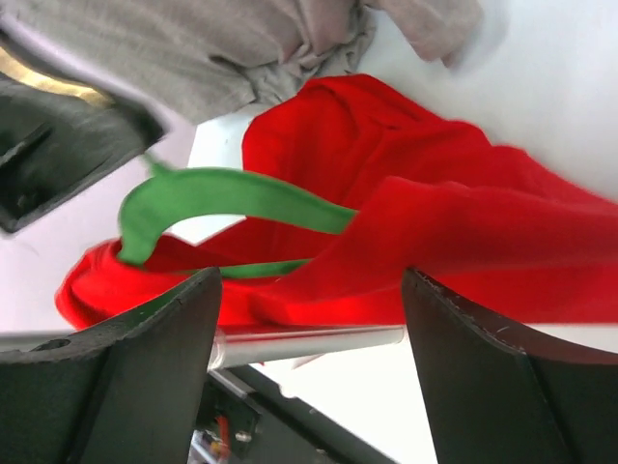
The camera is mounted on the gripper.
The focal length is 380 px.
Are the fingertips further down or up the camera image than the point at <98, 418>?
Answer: up
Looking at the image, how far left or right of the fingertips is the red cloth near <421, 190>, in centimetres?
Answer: right by 4.1 centimetres
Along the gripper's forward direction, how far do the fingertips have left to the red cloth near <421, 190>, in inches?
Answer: roughly 0.7 inches
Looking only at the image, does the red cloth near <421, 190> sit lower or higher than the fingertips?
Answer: higher
